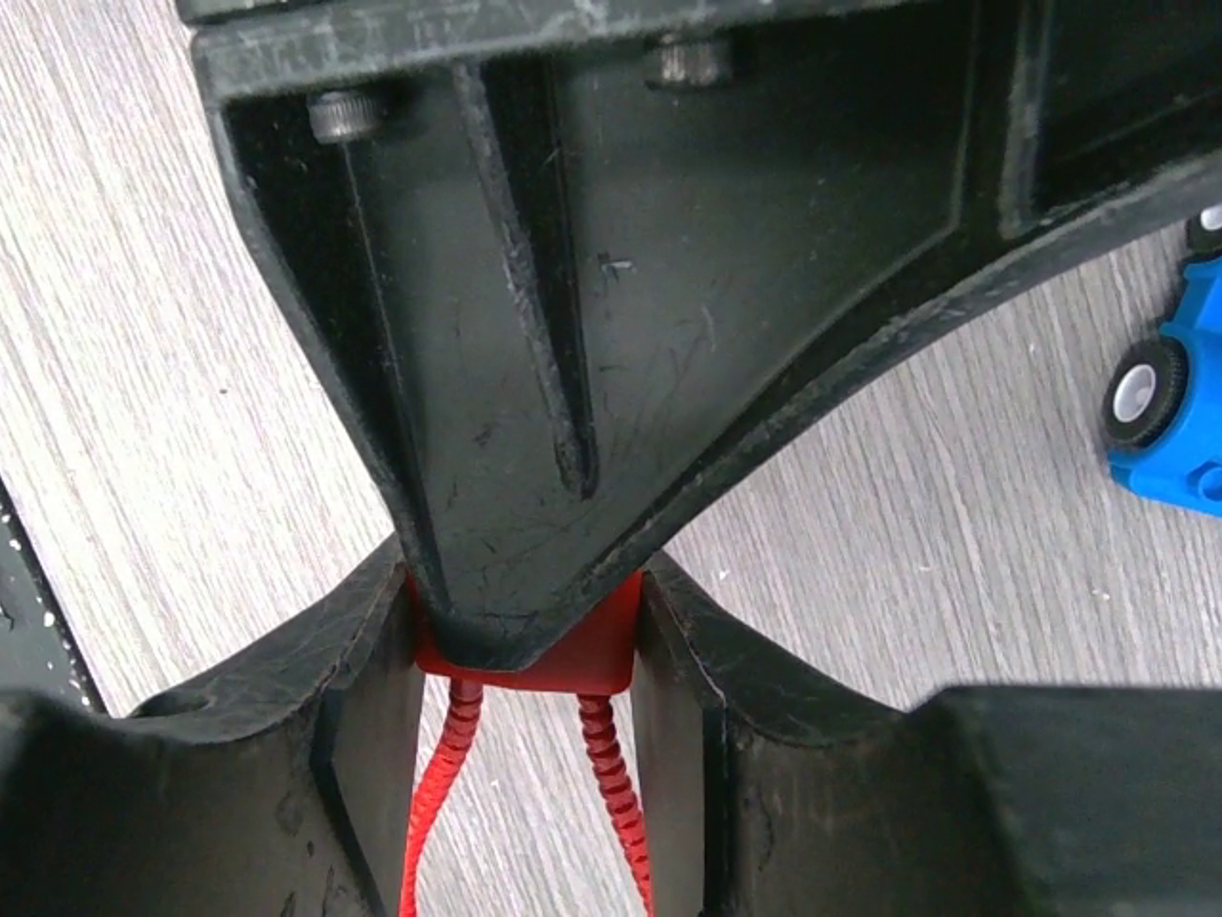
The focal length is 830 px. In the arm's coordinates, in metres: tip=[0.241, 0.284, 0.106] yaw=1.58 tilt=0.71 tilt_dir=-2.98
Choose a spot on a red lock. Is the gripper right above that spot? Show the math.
Red lock: pixel (587, 650)
Spot straight below the gripper: (530, 554)
Offset right in the picture ≈ 0.013 m
Offset up in the picture ≈ -0.004 m
Picture right, in the arm's axes = (cos(yaw), sin(yaw)) = (cos(1.58), sin(1.58)) = (-0.009, 1.000)
Picture up, in the arm's axes = (-sin(yaw), cos(yaw)) = (-1.000, -0.009)
Move = offset right × picture right + offset up × picture up = 0.013 × (-0.009, 1.000) + (-0.004) × (-1.000, -0.009) = (0.004, 0.013) m
New position = tip + move = (0.241, 0.284) + (0.004, 0.013) = (0.245, 0.297) m
Length of the move = √(0.004² + 0.013²) = 0.014 m
Lined up (within 0.02 m)? 0.014 < 0.02, so yes
